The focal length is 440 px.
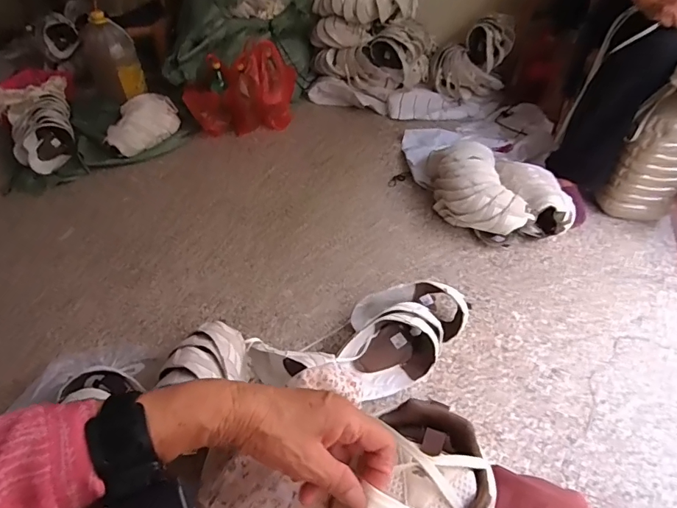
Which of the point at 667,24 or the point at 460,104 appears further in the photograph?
the point at 460,104

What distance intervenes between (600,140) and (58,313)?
4.746 feet

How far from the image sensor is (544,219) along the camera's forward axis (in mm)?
1157

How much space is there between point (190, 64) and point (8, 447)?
1.633m

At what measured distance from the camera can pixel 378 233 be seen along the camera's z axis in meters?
1.254

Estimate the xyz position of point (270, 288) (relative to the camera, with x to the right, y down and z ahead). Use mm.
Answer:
(-176, 89, 1106)

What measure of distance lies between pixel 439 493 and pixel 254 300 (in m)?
0.781

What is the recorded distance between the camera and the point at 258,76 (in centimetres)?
150.8

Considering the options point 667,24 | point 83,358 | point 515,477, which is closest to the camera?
point 515,477

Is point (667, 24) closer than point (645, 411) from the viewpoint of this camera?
No

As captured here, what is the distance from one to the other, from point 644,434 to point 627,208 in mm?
647

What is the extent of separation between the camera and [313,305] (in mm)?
1068

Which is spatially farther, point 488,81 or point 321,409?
point 488,81

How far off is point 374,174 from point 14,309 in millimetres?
1080

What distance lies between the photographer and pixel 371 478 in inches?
12.66

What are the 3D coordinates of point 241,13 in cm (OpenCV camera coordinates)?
(-37.4, -92.2, 165.4)

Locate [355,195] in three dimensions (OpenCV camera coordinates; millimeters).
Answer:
(49, -182, 1375)

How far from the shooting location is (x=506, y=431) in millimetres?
855

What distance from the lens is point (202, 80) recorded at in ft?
5.082

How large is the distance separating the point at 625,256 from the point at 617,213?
15.9 centimetres

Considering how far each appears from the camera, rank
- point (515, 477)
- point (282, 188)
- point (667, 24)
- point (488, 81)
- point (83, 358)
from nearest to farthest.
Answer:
point (515, 477)
point (83, 358)
point (667, 24)
point (282, 188)
point (488, 81)

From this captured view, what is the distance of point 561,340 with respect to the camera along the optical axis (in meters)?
1.002

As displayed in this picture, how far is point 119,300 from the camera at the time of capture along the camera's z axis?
104.1cm
